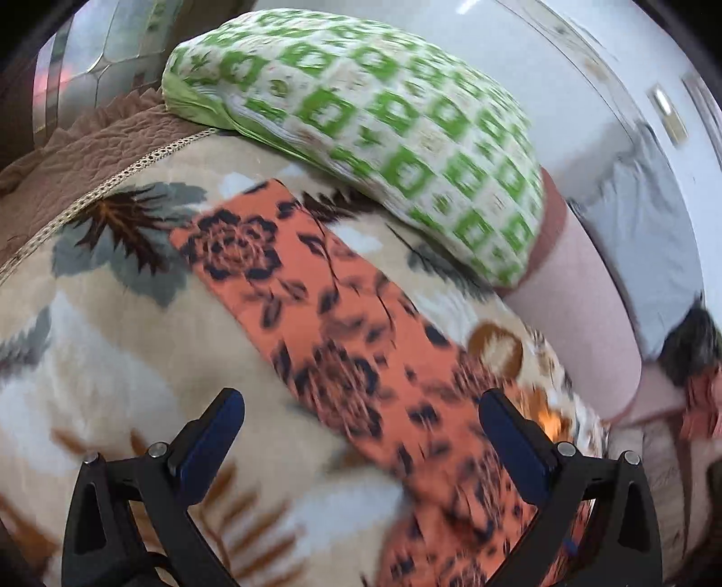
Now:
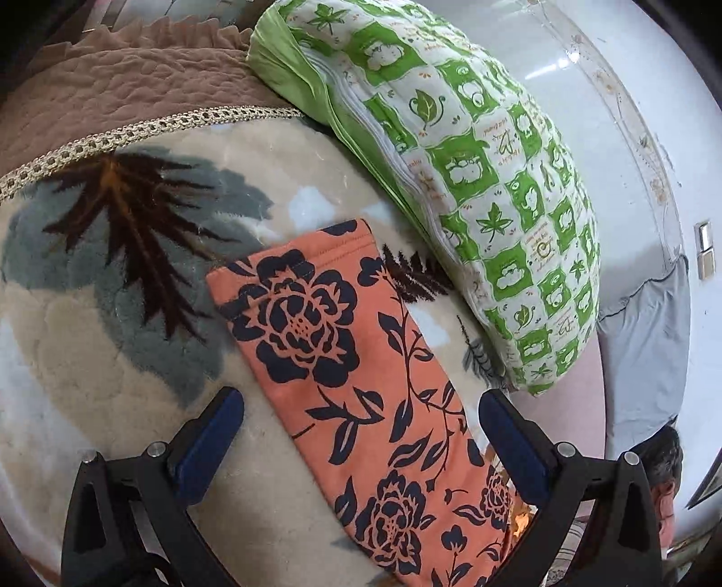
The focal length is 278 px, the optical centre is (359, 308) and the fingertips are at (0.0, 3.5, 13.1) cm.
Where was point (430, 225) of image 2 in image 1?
[327, 163]
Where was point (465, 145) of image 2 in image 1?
[318, 97]
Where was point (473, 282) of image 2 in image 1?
[381, 192]
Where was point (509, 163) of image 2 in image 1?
[364, 93]
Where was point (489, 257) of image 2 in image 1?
[381, 166]
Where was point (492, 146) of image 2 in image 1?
[342, 87]
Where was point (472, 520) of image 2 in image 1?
[447, 399]
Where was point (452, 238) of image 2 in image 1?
[345, 165]
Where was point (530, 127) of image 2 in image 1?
[381, 57]
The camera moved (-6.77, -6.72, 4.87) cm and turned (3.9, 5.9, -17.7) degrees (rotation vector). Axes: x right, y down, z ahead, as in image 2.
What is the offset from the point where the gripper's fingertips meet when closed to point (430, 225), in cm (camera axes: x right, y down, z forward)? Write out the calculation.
In image 1: (327, 163)
Lens distortion: large, but it mostly cancels out here
Without the rotation = (327, 163) rotated by (-3.9, -5.9, 17.7) degrees = (342, 178)
Shift in x = 342 - 430 = -88 px
Pixels from centre = 342 - 359 = -17 px
Depth = (focal length · move right - pixels from centre · move ahead) / shift = (278 · (-6.77) - (-17) · 4.87) / (-88) = (-1882.06 - (-82.79)) / (-88) = -1799.27 / (-88) = 20.4 cm
Right of the camera ≈ 5.5 cm
Down from the camera ≈ -6.4 cm
From the fingertips = (right, down, depth) - fingertips = (5.5, -6.4, 20.4) - (0.0, 3.5, 13.1) = (5.5, -9.9, 7.3) cm
Between the fingers? no
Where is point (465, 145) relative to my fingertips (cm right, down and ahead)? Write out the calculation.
In image 1: (318, 97)
Lens distortion: too large to triangulate
Depth by eye ≈ 14.7 cm
Right of the camera ≈ 6.8 cm
Down from the camera ≈ -10.5 cm
From the fingertips = (right, down, depth) - fingertips = (6.8, -10.5, 14.7) - (0.0, 3.5, 13.1) = (6.8, -14.0, 1.6) cm
Between the fingers? no
